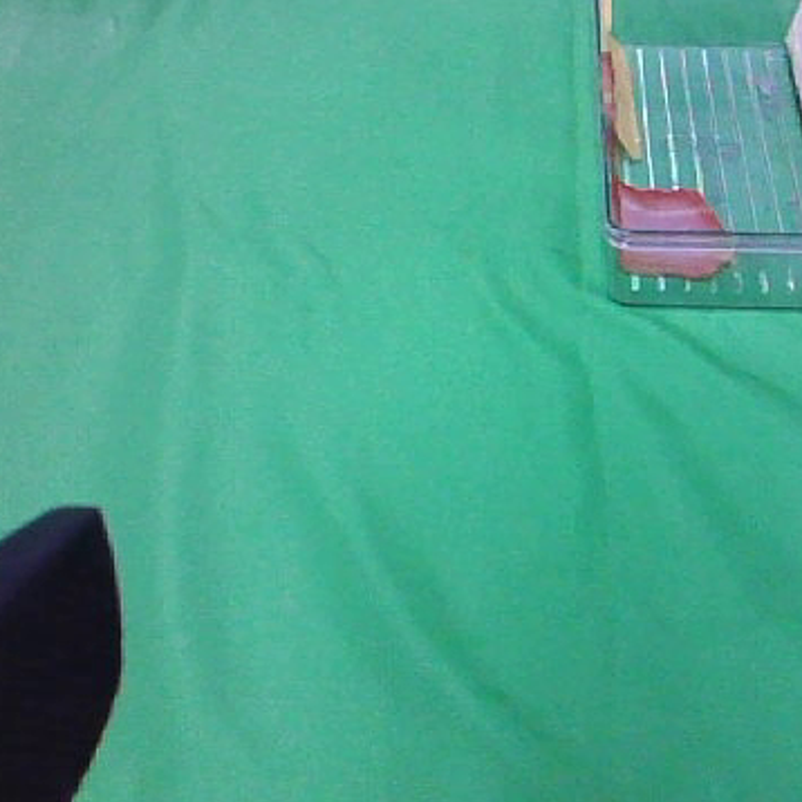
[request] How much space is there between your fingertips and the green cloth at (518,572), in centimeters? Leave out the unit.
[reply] 27.2
